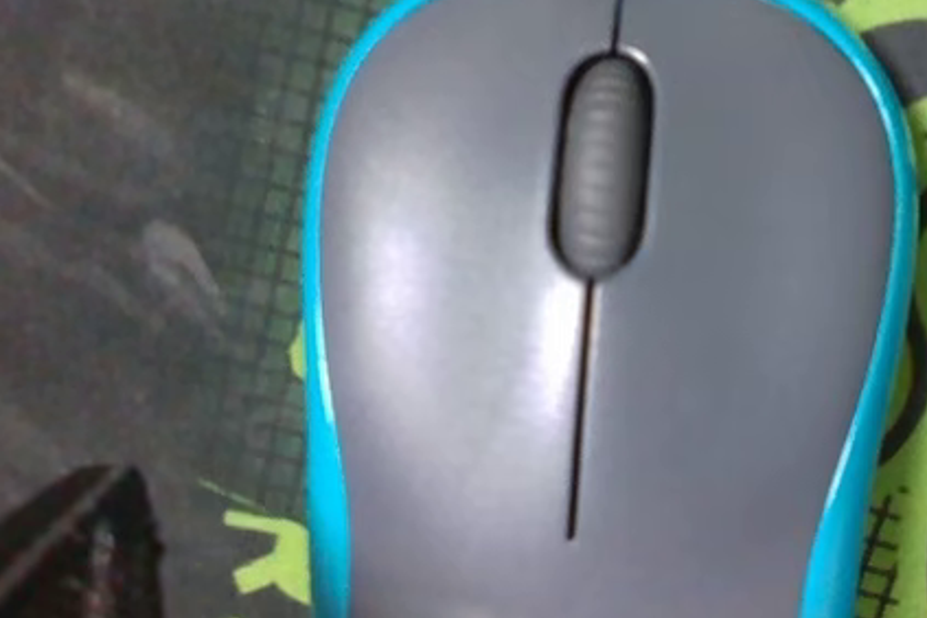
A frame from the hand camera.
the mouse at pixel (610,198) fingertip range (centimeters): 3
